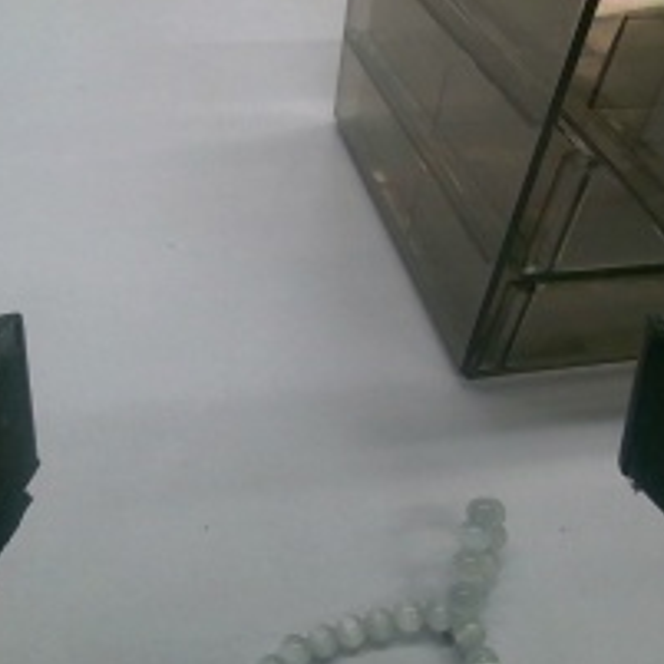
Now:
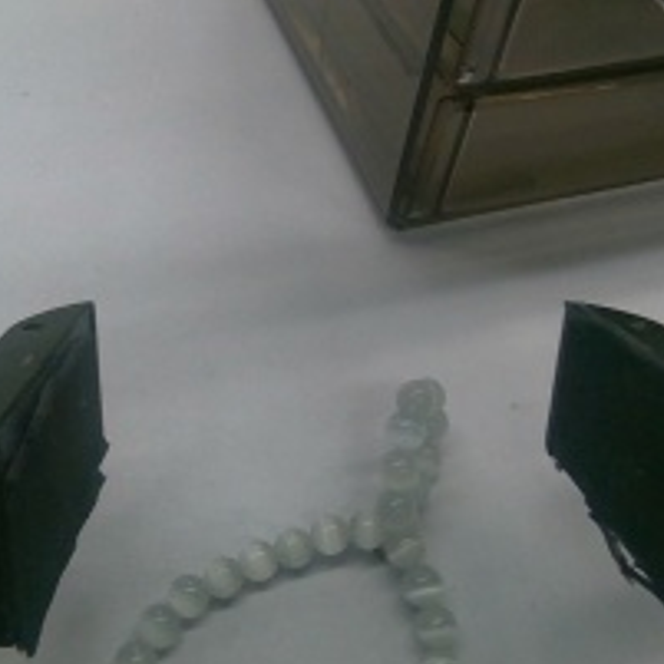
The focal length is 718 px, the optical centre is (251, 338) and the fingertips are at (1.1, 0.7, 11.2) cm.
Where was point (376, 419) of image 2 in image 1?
[443, 530]
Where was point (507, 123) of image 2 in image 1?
[561, 302]
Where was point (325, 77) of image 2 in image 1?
[412, 249]
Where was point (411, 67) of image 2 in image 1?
[487, 256]
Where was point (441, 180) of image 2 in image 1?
[506, 341]
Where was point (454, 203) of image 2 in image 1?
[516, 360]
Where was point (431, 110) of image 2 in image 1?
[501, 288]
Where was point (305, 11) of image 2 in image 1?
[399, 196]
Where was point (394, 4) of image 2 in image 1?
[476, 209]
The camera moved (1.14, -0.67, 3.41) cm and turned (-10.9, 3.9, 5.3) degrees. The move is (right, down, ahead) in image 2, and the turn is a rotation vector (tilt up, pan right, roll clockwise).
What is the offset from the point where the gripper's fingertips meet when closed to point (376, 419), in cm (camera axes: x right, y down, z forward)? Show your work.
Same point in image 1: (443, 530)
Lens distortion: small
Corrected for the turn = (443, 530) rotated by (10.9, -3.9, -5.3) degrees = (397, 372)
Shift in y = 372 - 419 = -47 px
Pixels from centre = 372 - 338 = 34 px
Depth = (focal length · move down - pixels from centre · move ahead) / shift = (718 · (-0.67) - 34 · 3.41) / (-47) = (-481.06 - 115.94) / (-47) = -597 / (-47) = 12.7 cm
Right of the camera = (x - centre x) · depth / focal length = (376 - 251) · 12.7 / 718 = 2.2 cm
Down from the camera = (y - centre y) · depth / focal length = (419 - 338) · 12.7 / 718 = 1.4 cm
From the fingertips = (right, down, depth) - fingertips = (2.2, 1.4, 12.7) - (1.1, 0.7, 11.2) = (1.1, 0.7, 1.5) cm
Between the fingers? maybe
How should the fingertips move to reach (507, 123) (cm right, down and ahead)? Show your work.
Same point in image 1: (561, 302)
Lens distortion: small
Corrected for the turn = (561, 302) rotated by (10.9, -3.9, -5.3) degrees = (502, 138)
Shift in y = 138 - 123 = 15 px
Pixels from centre = 138 - 338 = -200 px
Depth = (focal length · move down - pixels from centre · move ahead) / shift = (718 · (-0.67) - (-200) · 3.41) / 15 = (-481.06 - (-682)) / 15 = 200.94 / 15 = 13.4 cm
Right of the camera = (x - centre x) · depth / focal length = (507 - 251) · 13.4 / 718 = 4.8 cm
Down from the camera = (y - centre y) · depth / focal length = (123 - 338) · 13.4 / 718 = -4.0 cm
From the fingertips = (right, down, depth) - fingertips = (4.8, -4.0, 13.4) - (1.1, 0.7, 11.2) = (3.7, -4.7, 2.2) cm
Between the fingers? no
